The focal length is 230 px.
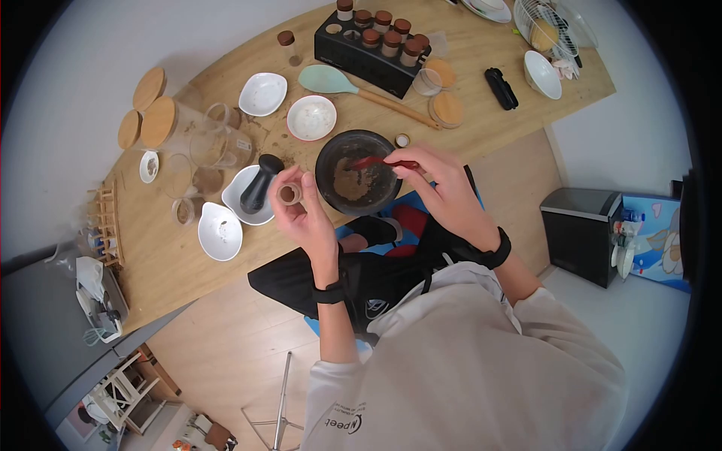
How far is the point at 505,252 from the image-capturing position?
0.849ft

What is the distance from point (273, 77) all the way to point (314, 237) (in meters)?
0.34

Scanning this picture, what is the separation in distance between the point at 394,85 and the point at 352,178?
21.0 centimetres

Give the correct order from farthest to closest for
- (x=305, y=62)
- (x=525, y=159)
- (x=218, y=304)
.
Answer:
(x=218, y=304) > (x=525, y=159) > (x=305, y=62)

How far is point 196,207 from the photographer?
1.387ft

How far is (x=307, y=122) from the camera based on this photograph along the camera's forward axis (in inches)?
16.42

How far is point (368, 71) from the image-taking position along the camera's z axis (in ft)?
1.21

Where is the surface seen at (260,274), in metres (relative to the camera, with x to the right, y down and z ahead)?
(-0.241, 0.134, 0.624)

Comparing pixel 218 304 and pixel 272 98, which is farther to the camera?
pixel 218 304

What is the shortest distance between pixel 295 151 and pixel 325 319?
1.038ft

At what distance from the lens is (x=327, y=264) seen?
0.32 meters

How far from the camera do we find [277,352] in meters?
1.33

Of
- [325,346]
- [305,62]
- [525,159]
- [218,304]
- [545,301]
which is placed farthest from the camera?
[218,304]

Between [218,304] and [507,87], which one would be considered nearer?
[507,87]

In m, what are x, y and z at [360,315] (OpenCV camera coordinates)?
(0.038, 0.206, 0.513)

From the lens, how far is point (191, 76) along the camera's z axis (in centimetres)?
39.4

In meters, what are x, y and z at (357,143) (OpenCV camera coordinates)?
(0.022, -0.140, 0.365)

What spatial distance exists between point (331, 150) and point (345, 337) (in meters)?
0.31

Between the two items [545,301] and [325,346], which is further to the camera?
[325,346]

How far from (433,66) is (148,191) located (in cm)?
76.0

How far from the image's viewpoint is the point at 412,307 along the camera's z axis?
0.40m

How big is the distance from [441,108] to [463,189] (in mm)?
252

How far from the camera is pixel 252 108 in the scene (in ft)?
1.34
